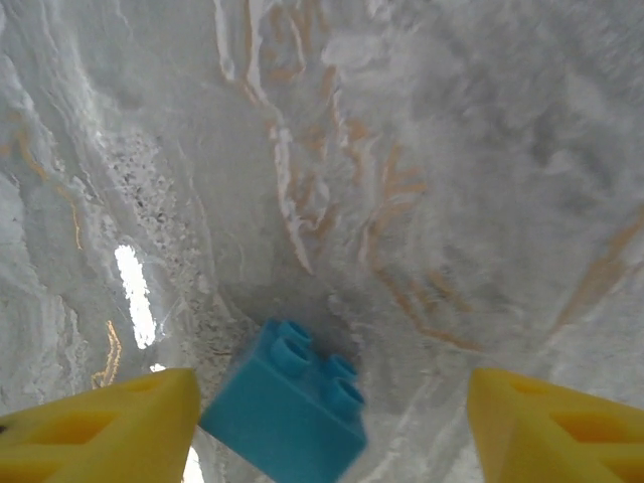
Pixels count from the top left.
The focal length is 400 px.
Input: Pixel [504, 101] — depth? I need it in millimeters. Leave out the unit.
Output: 112
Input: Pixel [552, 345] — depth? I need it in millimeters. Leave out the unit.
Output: 117
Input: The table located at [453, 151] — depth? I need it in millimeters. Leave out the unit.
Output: 113
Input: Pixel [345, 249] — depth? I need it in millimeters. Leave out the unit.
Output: 113
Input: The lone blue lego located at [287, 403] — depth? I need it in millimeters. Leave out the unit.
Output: 83
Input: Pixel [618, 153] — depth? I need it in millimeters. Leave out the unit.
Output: 114
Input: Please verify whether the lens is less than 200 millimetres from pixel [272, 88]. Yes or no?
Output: Yes.
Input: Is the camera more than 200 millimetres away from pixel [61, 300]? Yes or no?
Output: No.
